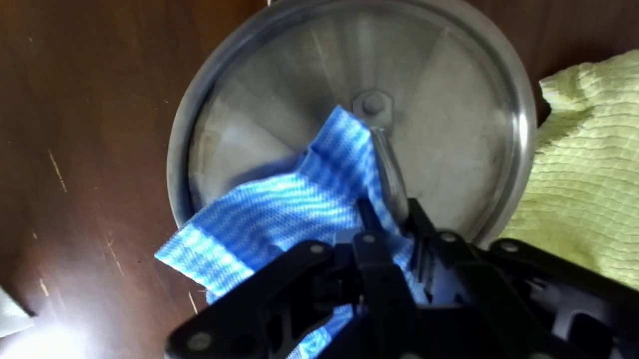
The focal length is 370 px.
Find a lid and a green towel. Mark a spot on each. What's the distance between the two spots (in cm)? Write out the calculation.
Lid: at (320, 51), depth: about 19.6 cm
Green towel: at (575, 216), depth: about 34.9 cm
Offset across the image: about 26.3 cm
Depth offset = 34.9 - 19.6 = 15.3 cm
Straight-line distance = sqrt(offset across the image^2 + depth offset^2) = sqrt(26.3^2 + 15.3^2) = 30.4 cm
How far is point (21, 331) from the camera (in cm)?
34.6
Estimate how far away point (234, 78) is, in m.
0.20
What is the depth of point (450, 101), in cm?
21.2
